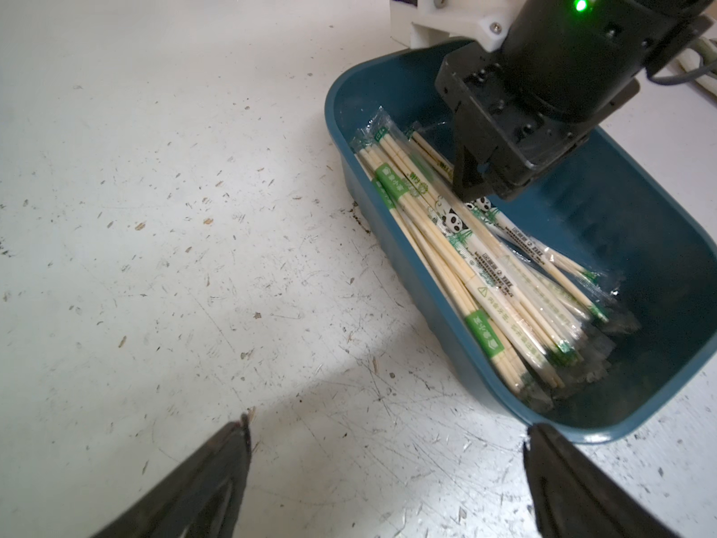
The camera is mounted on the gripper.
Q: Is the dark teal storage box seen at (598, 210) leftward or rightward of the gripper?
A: Right.
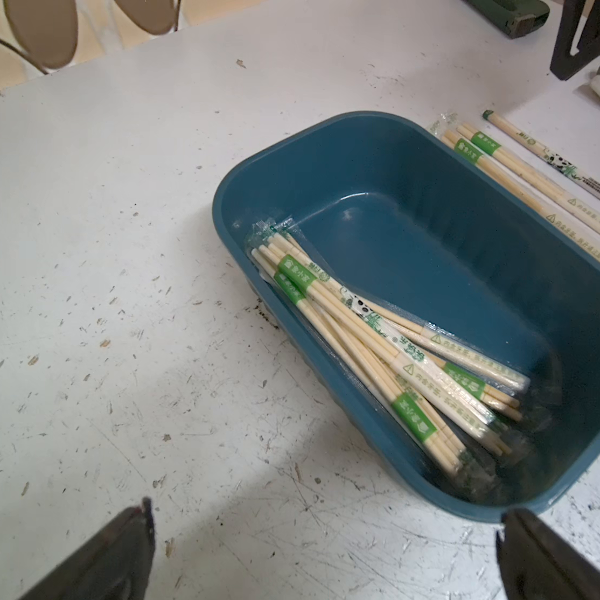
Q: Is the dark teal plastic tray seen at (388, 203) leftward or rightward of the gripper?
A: Right.
